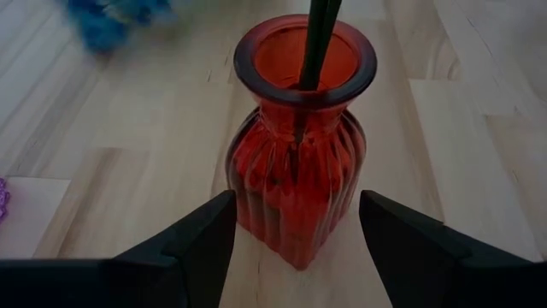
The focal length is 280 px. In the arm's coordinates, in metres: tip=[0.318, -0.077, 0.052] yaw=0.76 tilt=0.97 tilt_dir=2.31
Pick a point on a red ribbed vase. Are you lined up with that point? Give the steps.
Red ribbed vase: pixel (297, 179)
Going straight down, the gripper lands at: (300, 204)
Gap right in the image: about -0.002 m
Gap up in the image: about 0.002 m
Image right, in the arm's axes = (cos(yaw), sin(yaw)) = (cos(0.76), sin(0.76)) = (0.725, 0.689)
Image up, in the arm's axes = (-sin(yaw), cos(yaw)) = (-0.689, 0.725)
Move = gap right * image right + gap up * image up = -0.002 * (0.725, 0.689) + 0.002 * (-0.689, 0.725) = (-0.003, 0.000) m
Goal = tip + move = (0.318, -0.077) + (-0.003, 0.000) = (0.315, -0.077) m
Length of the move = sqrt((-0.003)^2 + 0.000^2) = 0.003 m
Lined up (within 0.02 m)? 0.003 < 0.02, so yes
